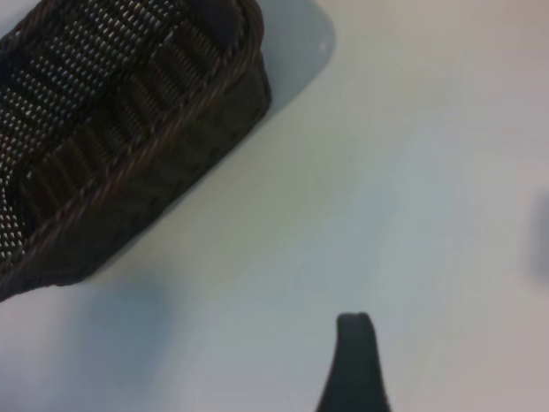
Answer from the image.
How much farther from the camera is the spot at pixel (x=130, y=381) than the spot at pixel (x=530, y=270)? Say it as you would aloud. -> three inches
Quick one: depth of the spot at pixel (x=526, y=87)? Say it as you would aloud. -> thirteen inches
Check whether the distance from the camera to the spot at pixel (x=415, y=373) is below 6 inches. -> no
